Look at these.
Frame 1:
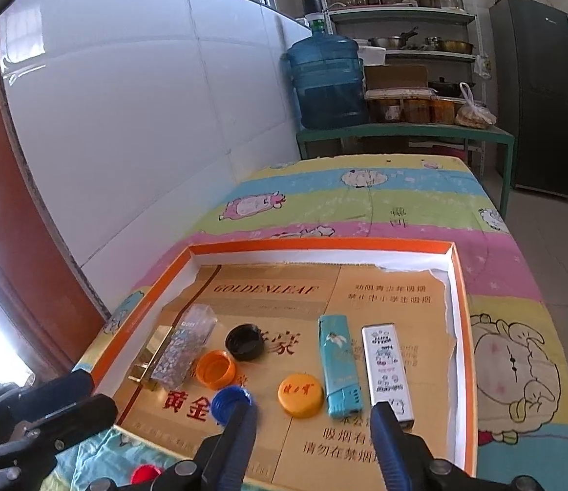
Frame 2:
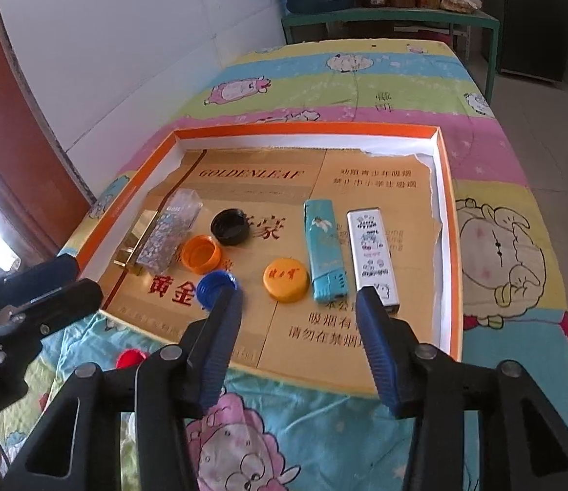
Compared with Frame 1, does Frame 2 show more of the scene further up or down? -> Down.
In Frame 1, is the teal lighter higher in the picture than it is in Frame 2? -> No.
